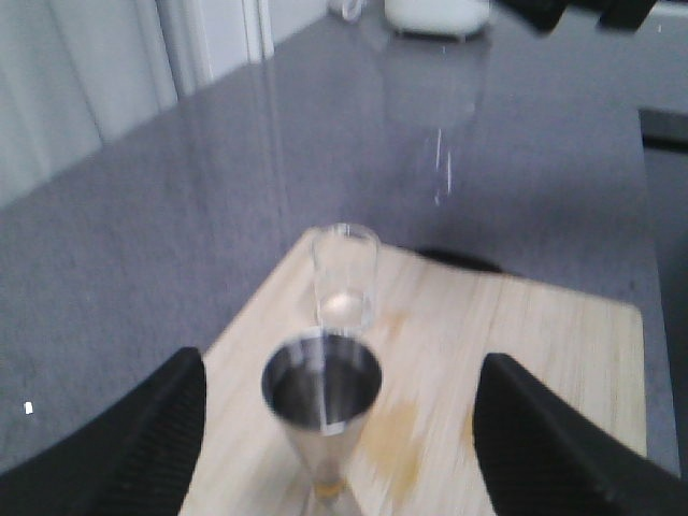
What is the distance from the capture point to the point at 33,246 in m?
0.504

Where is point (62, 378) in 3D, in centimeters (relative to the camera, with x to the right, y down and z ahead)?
(-19.8, 10.0, 37.6)

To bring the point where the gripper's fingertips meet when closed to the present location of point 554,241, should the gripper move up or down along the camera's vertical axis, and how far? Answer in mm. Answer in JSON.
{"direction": "up", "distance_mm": 28}

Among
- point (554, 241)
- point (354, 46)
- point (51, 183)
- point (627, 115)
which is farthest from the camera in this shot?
point (354, 46)

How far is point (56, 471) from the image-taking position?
0.068m

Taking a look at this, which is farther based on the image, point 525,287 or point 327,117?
point 327,117

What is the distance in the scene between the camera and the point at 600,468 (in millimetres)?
74

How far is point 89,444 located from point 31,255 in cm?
48.8

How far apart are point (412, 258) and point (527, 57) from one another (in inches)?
26.06

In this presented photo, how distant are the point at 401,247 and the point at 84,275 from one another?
28.5 cm

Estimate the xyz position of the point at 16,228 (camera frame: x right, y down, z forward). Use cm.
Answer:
(-32.4, -0.8, 52.9)

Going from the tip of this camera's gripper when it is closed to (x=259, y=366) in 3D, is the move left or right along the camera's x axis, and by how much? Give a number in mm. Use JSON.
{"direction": "left", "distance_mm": 57}

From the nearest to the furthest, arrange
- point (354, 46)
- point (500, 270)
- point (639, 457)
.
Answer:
1. point (639, 457)
2. point (500, 270)
3. point (354, 46)

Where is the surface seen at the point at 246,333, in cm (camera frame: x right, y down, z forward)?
(-7.1, 7.1, 38.6)

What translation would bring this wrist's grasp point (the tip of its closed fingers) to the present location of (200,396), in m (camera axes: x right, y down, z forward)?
(-0.027, -0.003, -0.016)

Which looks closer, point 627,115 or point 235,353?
point 235,353

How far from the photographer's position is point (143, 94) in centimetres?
72.1

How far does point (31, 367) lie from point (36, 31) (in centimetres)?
36.1

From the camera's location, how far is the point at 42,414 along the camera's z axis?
0.352m

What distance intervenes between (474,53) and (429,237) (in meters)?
0.588

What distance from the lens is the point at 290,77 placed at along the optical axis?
877 millimetres

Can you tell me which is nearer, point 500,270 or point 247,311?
point 247,311

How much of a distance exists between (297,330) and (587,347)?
205 millimetres

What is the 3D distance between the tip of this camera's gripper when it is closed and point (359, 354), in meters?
0.106

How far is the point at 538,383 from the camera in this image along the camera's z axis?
9.9 centimetres

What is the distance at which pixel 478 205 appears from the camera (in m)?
0.567

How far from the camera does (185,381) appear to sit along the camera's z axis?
0.095 meters
